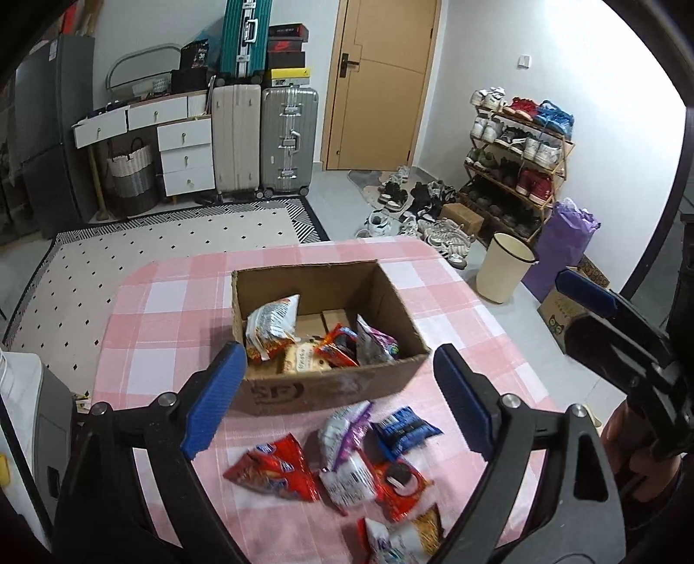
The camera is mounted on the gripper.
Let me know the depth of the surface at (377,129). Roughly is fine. 299 cm
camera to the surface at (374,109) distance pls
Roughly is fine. 278 cm
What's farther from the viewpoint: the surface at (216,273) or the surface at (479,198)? The surface at (479,198)
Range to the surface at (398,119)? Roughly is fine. 297 cm
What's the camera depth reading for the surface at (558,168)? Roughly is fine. 135 cm
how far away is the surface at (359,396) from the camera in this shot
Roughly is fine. 35 cm
